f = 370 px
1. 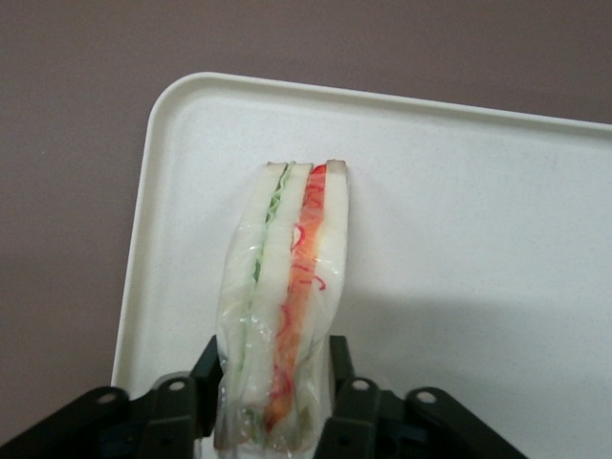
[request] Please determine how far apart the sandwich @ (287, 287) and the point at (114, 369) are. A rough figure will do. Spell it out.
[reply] Fifteen centimetres
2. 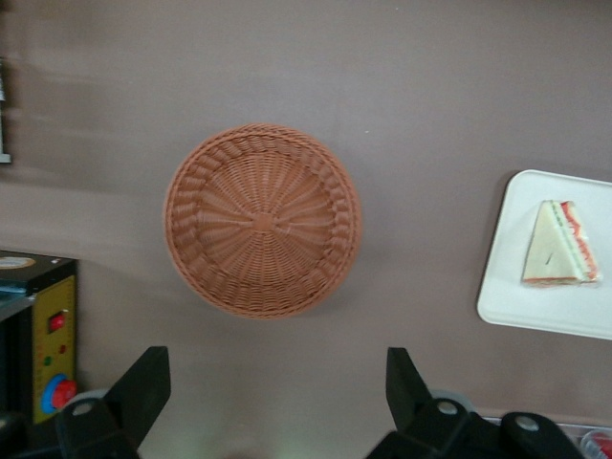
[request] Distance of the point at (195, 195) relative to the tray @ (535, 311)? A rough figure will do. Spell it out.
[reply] Sixty-one centimetres
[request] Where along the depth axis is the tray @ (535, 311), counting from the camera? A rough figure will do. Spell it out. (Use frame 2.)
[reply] Sixty-five centimetres
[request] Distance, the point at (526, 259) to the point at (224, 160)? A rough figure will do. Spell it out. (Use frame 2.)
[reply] Fifty-three centimetres
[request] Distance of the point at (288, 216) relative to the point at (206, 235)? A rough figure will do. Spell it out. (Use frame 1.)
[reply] Eight centimetres
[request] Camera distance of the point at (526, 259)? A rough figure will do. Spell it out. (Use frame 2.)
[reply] Sixty-three centimetres
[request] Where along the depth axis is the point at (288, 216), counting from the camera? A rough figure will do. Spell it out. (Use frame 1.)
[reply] Sixteen centimetres
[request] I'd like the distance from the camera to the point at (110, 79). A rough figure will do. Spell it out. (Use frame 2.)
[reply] Fifty-six centimetres
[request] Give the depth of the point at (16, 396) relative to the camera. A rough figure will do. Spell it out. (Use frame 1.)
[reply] Twenty-three centimetres
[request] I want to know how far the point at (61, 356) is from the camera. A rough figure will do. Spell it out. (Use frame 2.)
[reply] Fifty-nine centimetres
